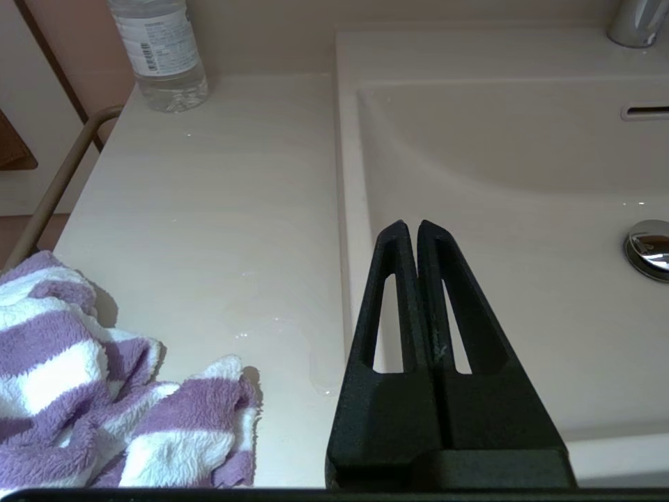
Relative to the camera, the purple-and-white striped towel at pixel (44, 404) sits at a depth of 23 cm.
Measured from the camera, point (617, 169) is 44 cm away.
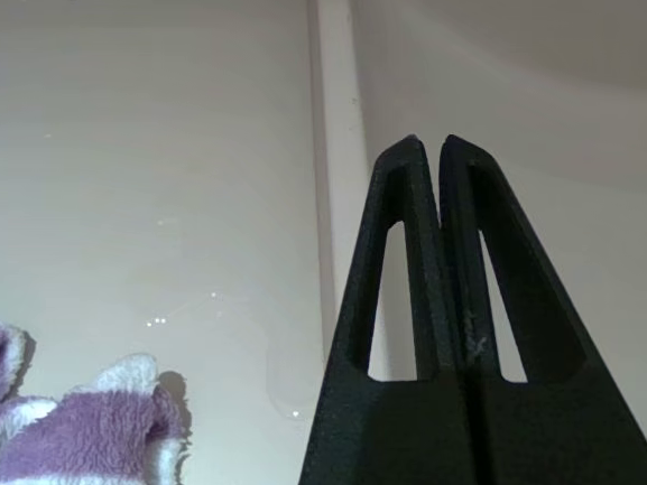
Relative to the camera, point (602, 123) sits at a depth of 44 cm.
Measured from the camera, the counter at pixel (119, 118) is 36 cm away.
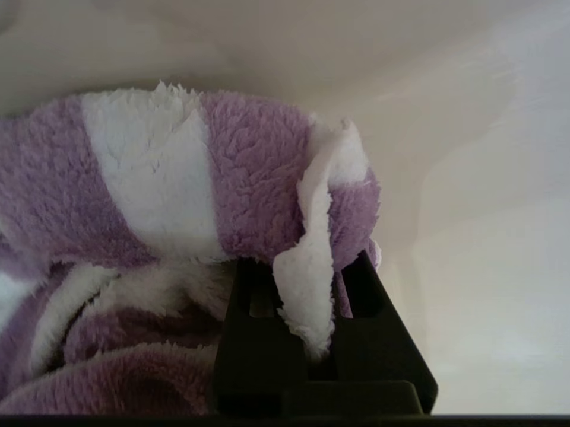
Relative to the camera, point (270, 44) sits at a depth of 14 cm.
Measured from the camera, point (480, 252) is 20 cm away.
